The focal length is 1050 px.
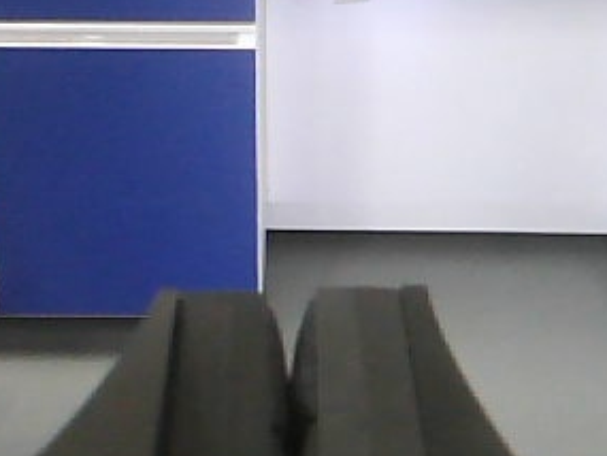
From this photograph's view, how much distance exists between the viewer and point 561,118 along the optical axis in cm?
176.7

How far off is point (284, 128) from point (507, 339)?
0.500m

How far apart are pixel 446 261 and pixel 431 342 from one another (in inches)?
68.83

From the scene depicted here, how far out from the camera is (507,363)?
1598mm

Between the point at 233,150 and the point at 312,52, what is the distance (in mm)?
363

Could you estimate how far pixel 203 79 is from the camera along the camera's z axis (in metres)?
1.363

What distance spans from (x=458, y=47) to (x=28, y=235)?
0.744 meters

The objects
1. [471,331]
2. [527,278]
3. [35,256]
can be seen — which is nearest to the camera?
[35,256]

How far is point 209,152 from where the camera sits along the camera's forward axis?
1416 mm

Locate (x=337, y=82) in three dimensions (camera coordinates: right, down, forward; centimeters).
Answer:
(5.7, -24.3, 173.7)

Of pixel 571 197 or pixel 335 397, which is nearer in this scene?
pixel 335 397

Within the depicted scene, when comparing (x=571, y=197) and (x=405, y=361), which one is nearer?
(x=405, y=361)

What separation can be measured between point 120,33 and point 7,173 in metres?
0.260

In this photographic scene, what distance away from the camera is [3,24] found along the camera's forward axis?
132.3 cm

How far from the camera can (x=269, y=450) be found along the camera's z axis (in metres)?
0.088

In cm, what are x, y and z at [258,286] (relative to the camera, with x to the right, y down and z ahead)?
(-6.5, 8.4, 153.4)

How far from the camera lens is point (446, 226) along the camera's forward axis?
1.877 meters

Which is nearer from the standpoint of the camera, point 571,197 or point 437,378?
point 437,378

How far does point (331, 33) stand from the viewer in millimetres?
1693

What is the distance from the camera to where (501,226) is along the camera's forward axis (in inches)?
73.83

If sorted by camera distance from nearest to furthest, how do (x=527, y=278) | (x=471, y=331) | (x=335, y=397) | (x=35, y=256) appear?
(x=335, y=397), (x=35, y=256), (x=471, y=331), (x=527, y=278)

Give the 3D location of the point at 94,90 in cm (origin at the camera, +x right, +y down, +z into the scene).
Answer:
(-27.5, -18.0, 136.7)

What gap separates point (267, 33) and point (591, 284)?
0.690 m
